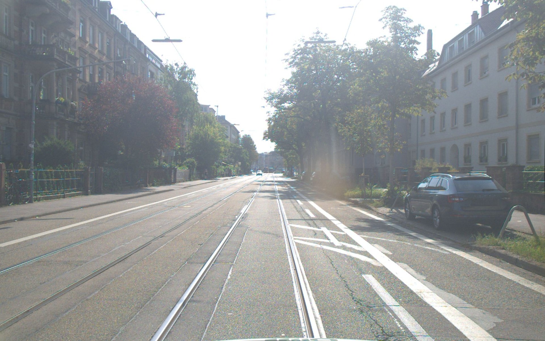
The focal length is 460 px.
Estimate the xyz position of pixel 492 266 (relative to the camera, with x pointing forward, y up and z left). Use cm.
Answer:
(773, -159, -364)

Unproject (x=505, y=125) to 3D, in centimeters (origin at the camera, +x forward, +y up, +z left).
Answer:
(3038, 266, -1511)

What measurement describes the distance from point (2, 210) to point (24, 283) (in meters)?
12.9

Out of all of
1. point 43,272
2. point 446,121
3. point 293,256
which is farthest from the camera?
point 446,121

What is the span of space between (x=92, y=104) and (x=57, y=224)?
979 inches

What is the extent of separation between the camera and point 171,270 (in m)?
7.07

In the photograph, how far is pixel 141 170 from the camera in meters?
38.5

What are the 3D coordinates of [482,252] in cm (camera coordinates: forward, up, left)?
(919, -161, -412)

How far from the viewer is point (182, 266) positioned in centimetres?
739

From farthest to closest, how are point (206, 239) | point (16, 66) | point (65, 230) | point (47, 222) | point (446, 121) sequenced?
point (446, 121), point (16, 66), point (47, 222), point (65, 230), point (206, 239)

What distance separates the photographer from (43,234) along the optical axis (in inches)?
448

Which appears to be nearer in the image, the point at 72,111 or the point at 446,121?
the point at 72,111

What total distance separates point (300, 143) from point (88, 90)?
3753cm

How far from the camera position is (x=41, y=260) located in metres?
7.81

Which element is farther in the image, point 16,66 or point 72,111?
point 72,111

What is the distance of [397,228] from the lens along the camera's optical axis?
1315cm

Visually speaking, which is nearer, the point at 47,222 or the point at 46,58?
the point at 47,222

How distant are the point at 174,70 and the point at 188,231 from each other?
4598cm

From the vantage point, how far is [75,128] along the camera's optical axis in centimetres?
3412

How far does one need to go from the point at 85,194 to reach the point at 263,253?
794 inches

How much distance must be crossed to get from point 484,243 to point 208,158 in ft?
227

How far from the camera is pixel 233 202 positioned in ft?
75.3

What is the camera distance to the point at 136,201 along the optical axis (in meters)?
23.6
